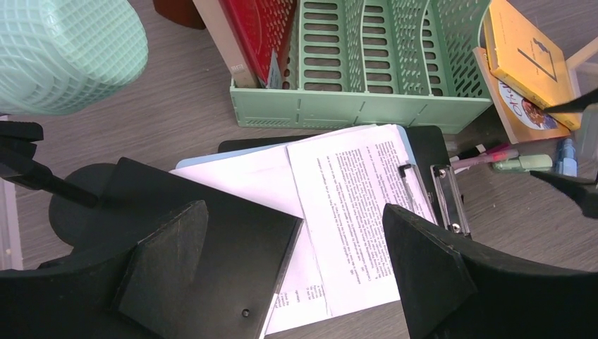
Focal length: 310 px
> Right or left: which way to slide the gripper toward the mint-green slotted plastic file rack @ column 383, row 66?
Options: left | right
right
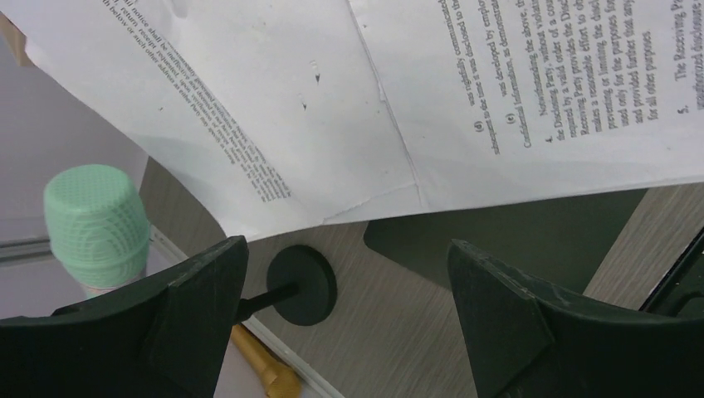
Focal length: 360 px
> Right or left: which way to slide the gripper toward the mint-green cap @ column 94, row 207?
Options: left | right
left
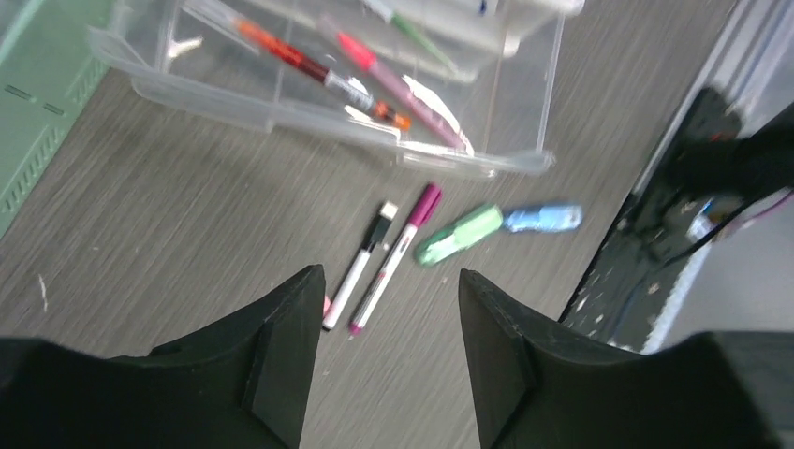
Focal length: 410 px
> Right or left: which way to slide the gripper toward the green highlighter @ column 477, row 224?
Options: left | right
right
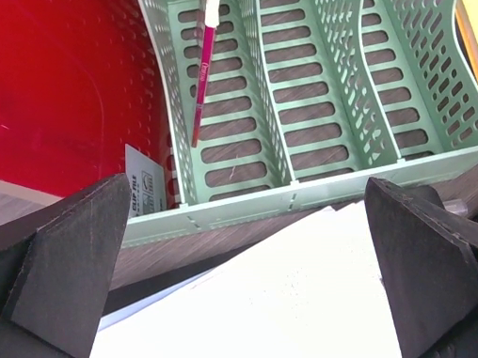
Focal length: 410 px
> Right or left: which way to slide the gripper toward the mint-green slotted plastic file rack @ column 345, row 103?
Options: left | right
right
